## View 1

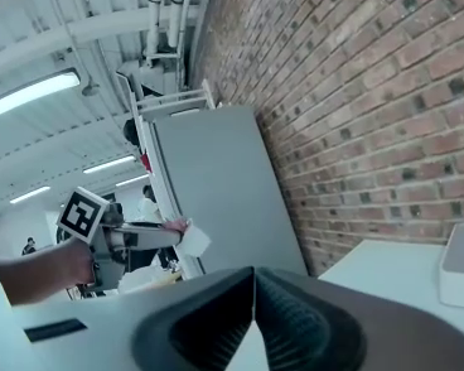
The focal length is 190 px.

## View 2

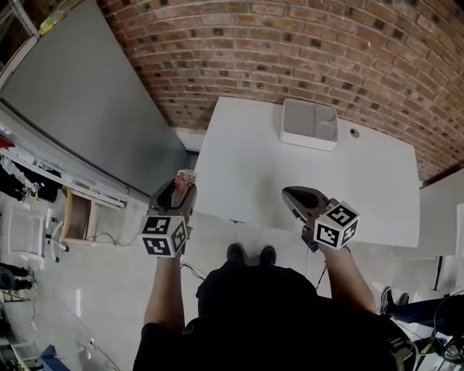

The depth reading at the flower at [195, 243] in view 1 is 320mm.
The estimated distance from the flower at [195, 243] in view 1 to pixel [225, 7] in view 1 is 1407mm.
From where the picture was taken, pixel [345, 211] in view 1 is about 671mm away.
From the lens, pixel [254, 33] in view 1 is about 806mm away.
